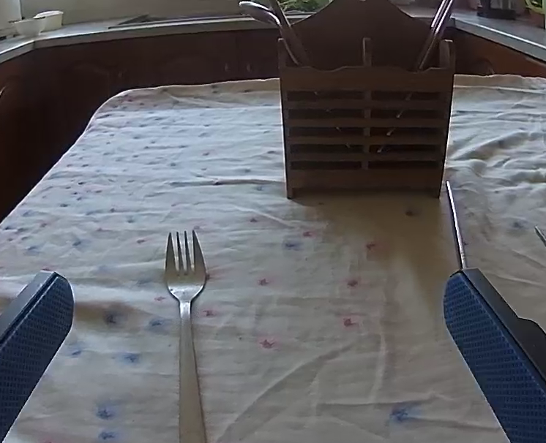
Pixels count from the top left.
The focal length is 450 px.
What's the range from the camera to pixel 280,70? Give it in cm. 34.3 cm
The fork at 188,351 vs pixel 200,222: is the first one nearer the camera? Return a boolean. true
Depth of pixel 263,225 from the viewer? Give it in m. 0.359 m
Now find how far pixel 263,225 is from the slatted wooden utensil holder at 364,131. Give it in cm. 11.4 cm
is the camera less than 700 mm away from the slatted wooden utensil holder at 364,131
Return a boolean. true
